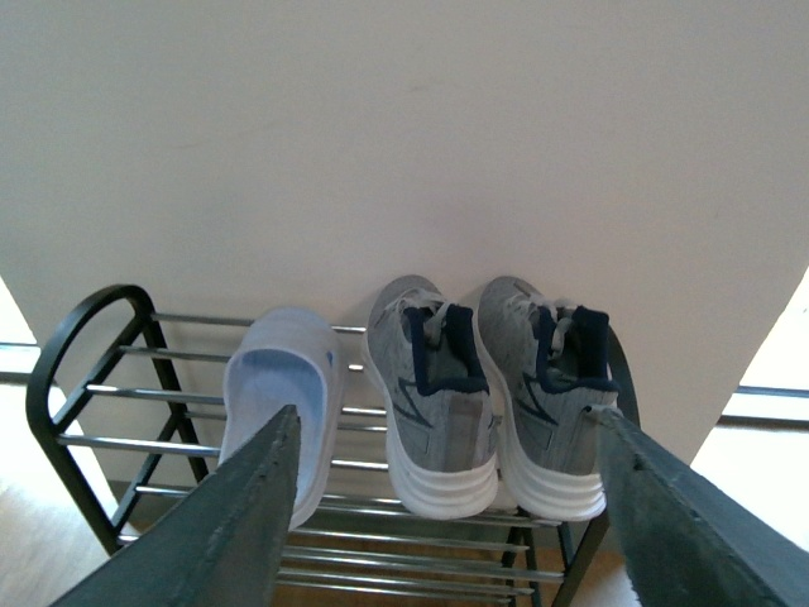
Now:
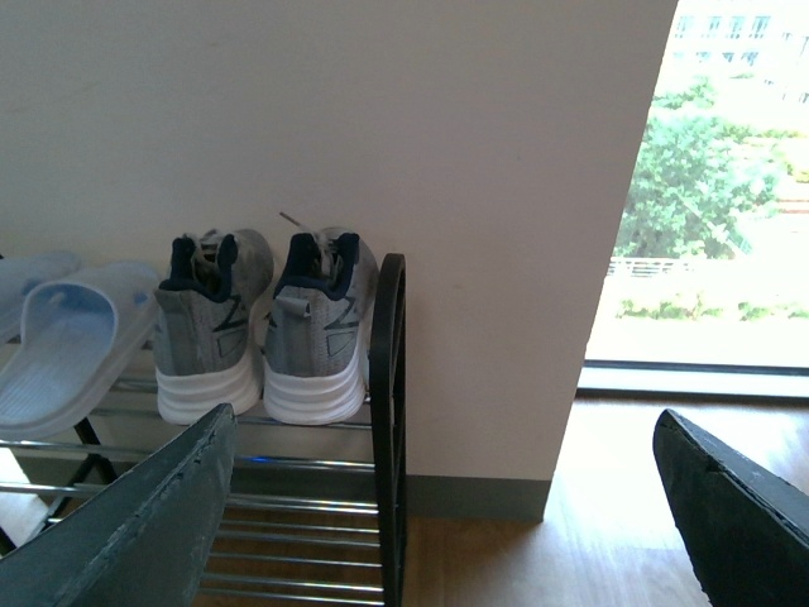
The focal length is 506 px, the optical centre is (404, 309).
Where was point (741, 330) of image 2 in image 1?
hidden
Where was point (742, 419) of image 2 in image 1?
[735, 443]
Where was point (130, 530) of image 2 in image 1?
on the gripper
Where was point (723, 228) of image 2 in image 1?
hidden
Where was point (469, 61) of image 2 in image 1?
[470, 109]
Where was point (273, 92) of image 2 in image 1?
[258, 135]
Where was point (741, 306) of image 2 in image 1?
hidden
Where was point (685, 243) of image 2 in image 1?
hidden
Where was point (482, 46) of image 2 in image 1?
[484, 93]
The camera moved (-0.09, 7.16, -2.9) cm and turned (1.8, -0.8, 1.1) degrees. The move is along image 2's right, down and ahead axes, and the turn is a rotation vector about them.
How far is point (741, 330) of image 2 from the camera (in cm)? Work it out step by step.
Match in image 1: hidden, so can't triangulate
Depth ≈ 121.2 cm
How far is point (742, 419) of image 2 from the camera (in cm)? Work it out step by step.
Match in image 1: (735, 443)
Lens distortion: small
Without the rotation = (735, 443) rotated by (-1.8, 0.8, -1.1) degrees = (751, 455)
Shift in y = 455 - 419 = 36 px
Pixels from centre = 455 - 309 = 146 px
Depth = (focal length · move down - pixels from centre · move ahead) / shift = (506 · 7.16 - 146 · (-2.9)) / 36 = (3622.96 - (-423.4)) / 36 = 4046.36 / 36 = 112.4 cm
